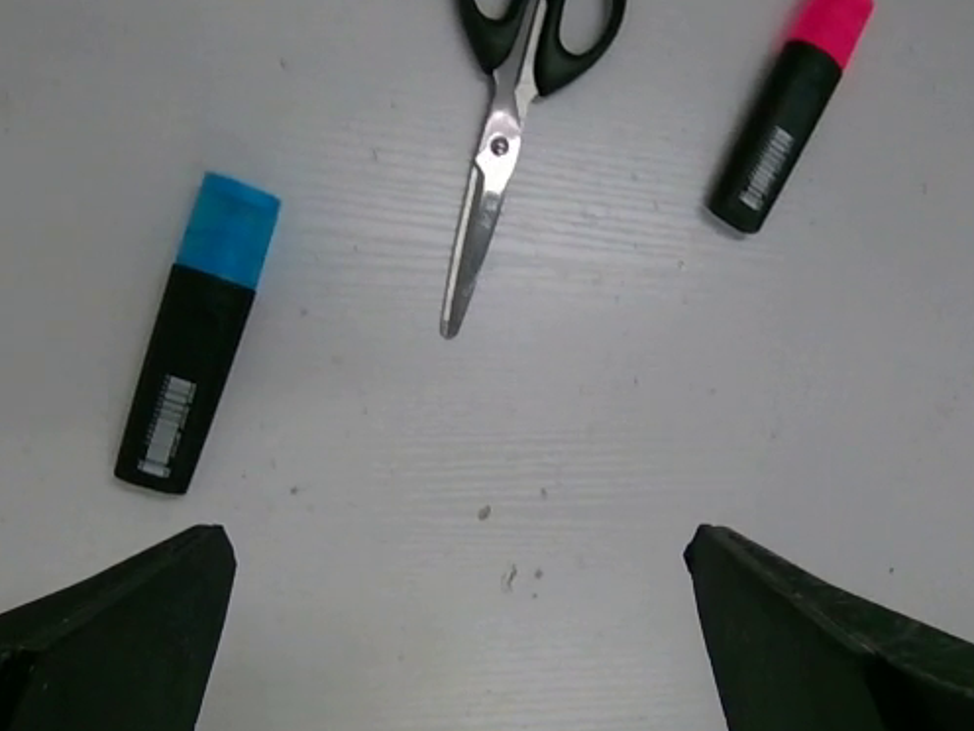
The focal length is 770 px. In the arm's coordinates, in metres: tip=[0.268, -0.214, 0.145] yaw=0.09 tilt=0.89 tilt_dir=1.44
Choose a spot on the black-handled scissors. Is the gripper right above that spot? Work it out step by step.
Black-handled scissors: pixel (517, 48)
Going straight down, the gripper lands at: (376, 491)
Error right in the image: about 0.052 m
Error up in the image: about 0.160 m
Image right, in the arm's axes = (cos(yaw), sin(yaw)) = (cos(0.09), sin(0.09)) = (0.996, 0.090)
Image up, in the arm's axes = (-sin(yaw), cos(yaw)) = (-0.090, 0.996)
Move = error right * image right + error up * image up = 0.052 * (0.996, 0.090) + 0.160 * (-0.090, 0.996) = (0.037, 0.164) m
New position = tip + move = (0.268, -0.214) + (0.037, 0.164) = (0.305, -0.050) m
Length of the move = sqrt(0.037^2 + 0.164^2) = 0.168 m
Lined up (within 0.02 m)? 0.168 >= 0.02, so no
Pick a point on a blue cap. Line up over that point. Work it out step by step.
Blue cap: pixel (234, 219)
Going straight down, the gripper lands at: (376, 491)
Error right in the image: about -0.047 m
Error up in the image: about 0.091 m
Image right, in the arm's axes = (cos(yaw), sin(yaw)) = (cos(0.09), sin(0.09)) = (0.996, 0.090)
Image up, in the arm's axes = (-sin(yaw), cos(yaw)) = (-0.090, 0.996)
Move = error right * image right + error up * image up = -0.047 * (0.996, 0.090) + 0.091 * (-0.090, 0.996) = (-0.055, 0.086) m
New position = tip + move = (0.268, -0.214) + (-0.055, 0.086) = (0.213, -0.128) m
Length of the move = sqrt((-0.055)^2 + 0.086^2) = 0.102 m
Already lined up (within 0.02 m)? 0.102 >= 0.02, so no
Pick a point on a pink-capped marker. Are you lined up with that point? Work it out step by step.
Pink-capped marker: pixel (823, 38)
Going straight down, the gripper lands at: (376, 491)
Error right in the image: about 0.173 m
Error up in the image: about 0.174 m
Image right, in the arm's axes = (cos(yaw), sin(yaw)) = (cos(0.09), sin(0.09)) = (0.996, 0.090)
Image up, in the arm's axes = (-sin(yaw), cos(yaw)) = (-0.090, 0.996)
Move = error right * image right + error up * image up = 0.173 * (0.996, 0.090) + 0.174 * (-0.090, 0.996) = (0.157, 0.189) m
New position = tip + move = (0.268, -0.214) + (0.157, 0.189) = (0.425, -0.025) m
Length of the move = sqrt(0.157^2 + 0.189^2) = 0.246 m
Lined up (within 0.02 m)? 0.246 >= 0.02, so no
